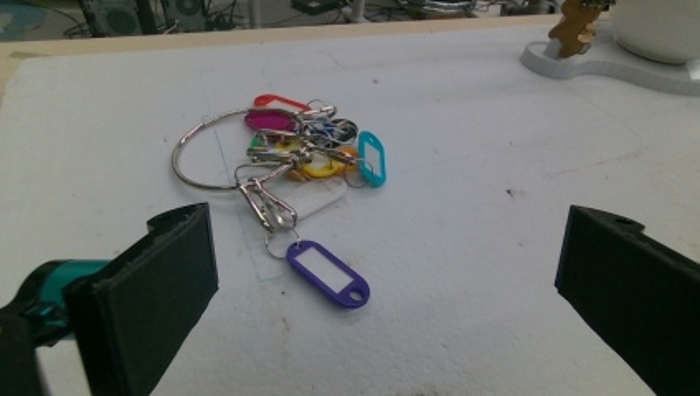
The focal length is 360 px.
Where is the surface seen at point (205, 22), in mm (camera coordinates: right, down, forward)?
(-585, -711, 1439)

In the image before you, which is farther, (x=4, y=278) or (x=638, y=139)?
(x=638, y=139)

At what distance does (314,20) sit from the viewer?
2003 millimetres

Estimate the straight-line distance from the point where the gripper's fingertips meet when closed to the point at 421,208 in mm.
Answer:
113

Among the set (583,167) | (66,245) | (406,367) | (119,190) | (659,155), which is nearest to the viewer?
(406,367)

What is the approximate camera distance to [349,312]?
17.0 centimetres

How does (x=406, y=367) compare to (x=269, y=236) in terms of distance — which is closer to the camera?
(x=406, y=367)

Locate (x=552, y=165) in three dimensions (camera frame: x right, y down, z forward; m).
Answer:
(0.150, -0.024, 0.266)

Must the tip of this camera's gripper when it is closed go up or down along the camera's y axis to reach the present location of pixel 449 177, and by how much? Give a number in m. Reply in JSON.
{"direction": "up", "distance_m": 0.022}

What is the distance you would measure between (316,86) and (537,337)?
0.243 m

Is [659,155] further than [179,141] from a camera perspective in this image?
Yes

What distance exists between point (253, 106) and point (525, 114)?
232 mm

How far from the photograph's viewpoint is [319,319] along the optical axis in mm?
166

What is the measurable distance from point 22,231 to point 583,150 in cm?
37.1

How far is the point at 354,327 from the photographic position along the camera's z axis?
16.5 centimetres

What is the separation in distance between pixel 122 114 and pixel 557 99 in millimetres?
370

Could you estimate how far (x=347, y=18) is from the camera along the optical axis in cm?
201.8

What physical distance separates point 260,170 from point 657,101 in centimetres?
40.0

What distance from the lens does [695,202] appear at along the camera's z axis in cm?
25.5

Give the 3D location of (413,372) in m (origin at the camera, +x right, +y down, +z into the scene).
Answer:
(0.027, 0.075, 0.154)

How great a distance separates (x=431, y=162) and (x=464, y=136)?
4.8 centimetres

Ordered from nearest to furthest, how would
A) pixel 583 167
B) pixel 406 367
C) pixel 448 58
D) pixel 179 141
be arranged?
1. pixel 406 367
2. pixel 179 141
3. pixel 583 167
4. pixel 448 58

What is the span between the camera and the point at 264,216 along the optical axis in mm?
193

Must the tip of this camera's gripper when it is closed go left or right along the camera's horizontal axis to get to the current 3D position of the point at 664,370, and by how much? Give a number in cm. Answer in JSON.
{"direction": "right", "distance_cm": 4.7}

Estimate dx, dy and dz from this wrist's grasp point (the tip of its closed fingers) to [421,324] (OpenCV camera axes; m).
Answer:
(0.024, 0.052, 0.056)

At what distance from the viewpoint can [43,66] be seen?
0.938 feet

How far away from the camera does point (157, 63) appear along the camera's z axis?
0.306 meters
